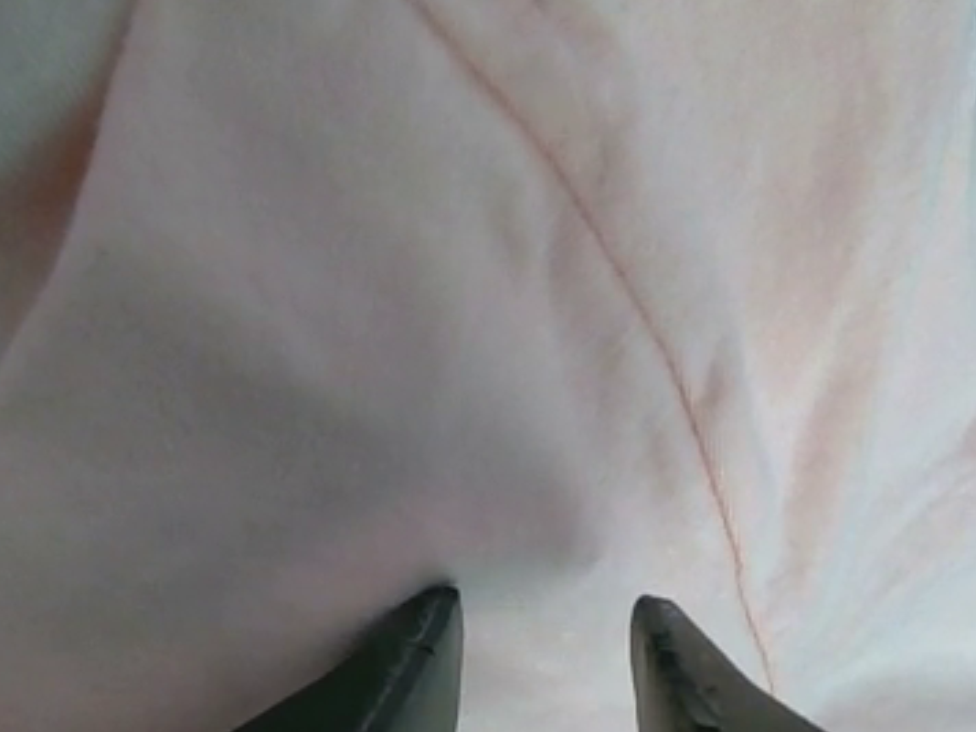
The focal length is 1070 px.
Horizontally, the cloth at pixel column 223, row 234 is offset from the gripper to the left.
Along where the gripper points, the separation between its tips and the cloth at pixel column 223, row 234 is 7 mm.
